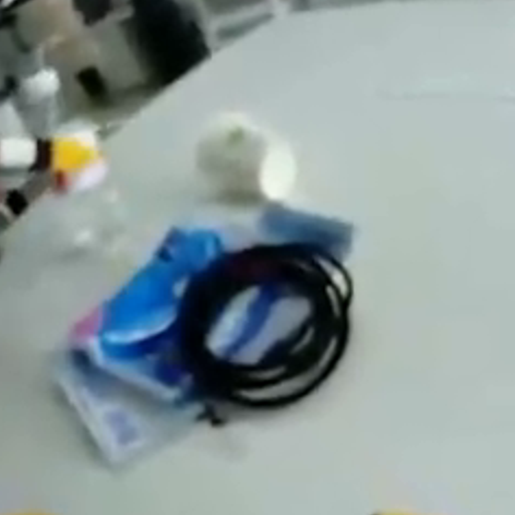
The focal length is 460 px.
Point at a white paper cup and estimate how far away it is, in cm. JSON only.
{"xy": [247, 162], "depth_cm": 35.7}
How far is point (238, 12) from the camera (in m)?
2.216
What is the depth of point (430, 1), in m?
0.720
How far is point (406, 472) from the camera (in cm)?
18.8
